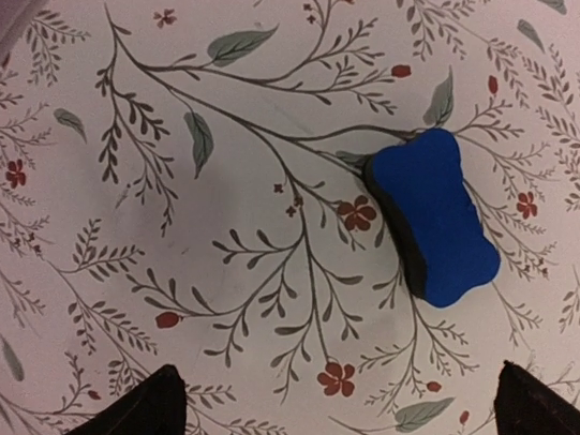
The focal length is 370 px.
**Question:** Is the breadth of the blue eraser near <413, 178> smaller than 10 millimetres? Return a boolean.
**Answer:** False

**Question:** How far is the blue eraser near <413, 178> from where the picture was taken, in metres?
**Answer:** Around 0.138 metres.

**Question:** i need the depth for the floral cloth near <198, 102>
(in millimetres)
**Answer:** Around 142 millimetres.

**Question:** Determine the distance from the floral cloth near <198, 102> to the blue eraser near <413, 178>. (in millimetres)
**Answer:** 94 millimetres or so.

